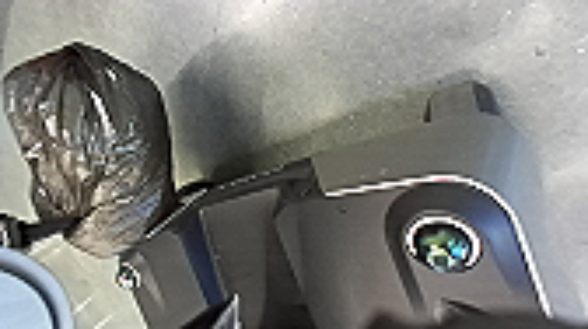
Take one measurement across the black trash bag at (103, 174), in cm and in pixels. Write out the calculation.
Actual span ~ 33.5 cm
Edges: (66, 46), (125, 247)
Span in the image = sqrt((125 - 66)**2 + (247 - 46)**2) = 209 px
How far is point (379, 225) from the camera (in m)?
0.288
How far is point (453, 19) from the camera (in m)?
0.433
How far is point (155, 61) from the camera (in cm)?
73.0
